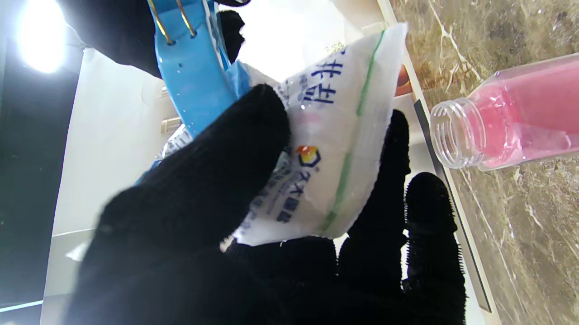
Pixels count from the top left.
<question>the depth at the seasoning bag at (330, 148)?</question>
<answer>8.5 cm</answer>
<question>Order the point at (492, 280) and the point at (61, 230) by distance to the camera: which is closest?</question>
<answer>The point at (492, 280)</answer>
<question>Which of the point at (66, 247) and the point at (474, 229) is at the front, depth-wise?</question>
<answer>The point at (474, 229)</answer>
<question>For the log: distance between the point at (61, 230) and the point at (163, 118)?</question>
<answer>44.5 cm</answer>
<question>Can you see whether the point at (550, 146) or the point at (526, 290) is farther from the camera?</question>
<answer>The point at (526, 290)</answer>
